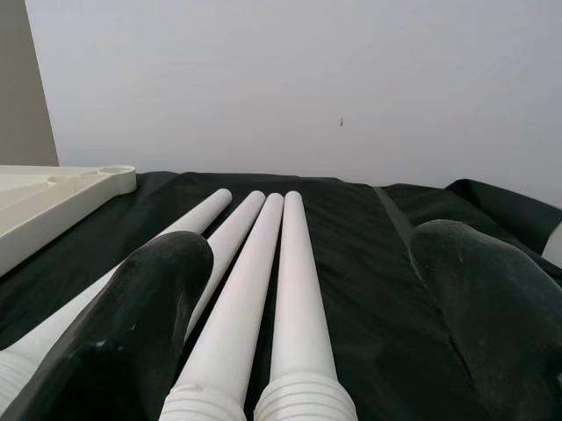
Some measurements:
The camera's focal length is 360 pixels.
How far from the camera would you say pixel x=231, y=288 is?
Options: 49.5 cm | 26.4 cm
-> 26.4 cm
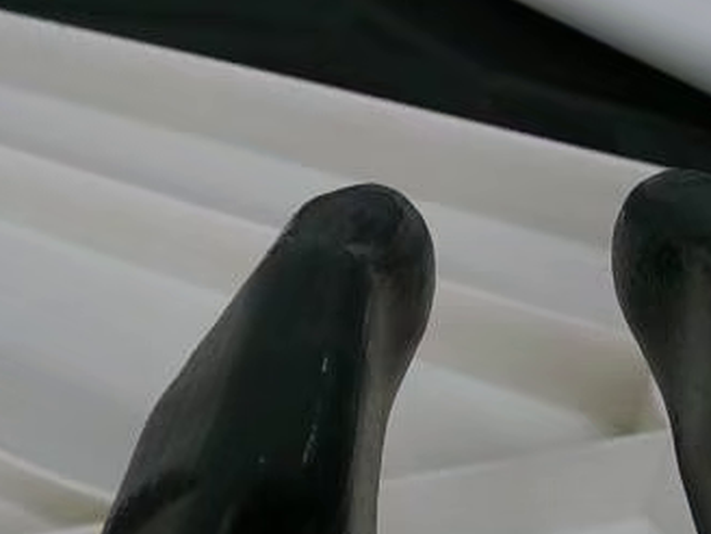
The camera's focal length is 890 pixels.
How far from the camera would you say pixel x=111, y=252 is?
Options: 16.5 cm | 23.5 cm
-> 23.5 cm
